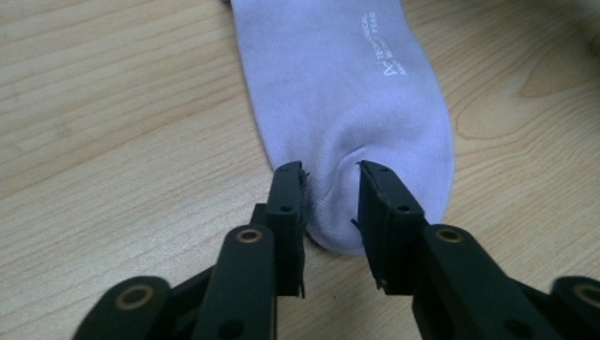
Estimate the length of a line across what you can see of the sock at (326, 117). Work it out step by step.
Physical span ~ 7.0 cm
Endpoints: (262, 139), (436, 81)
Span in the image = sqrt((436 - 262)**2 + (139 - 81)**2) = 183 px
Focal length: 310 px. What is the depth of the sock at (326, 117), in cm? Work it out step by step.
Depth = focal length * physical span / span in the image = 310 * 7.0 / 183 = 11.9 cm
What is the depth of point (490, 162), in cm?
12.8
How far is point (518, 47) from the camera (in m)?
0.15
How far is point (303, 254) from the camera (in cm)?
8.0
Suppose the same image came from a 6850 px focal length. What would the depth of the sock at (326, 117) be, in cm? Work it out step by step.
Depth = focal length * physical span / span in the image = 6850 * 7.0 / 183 = 262.0 cm
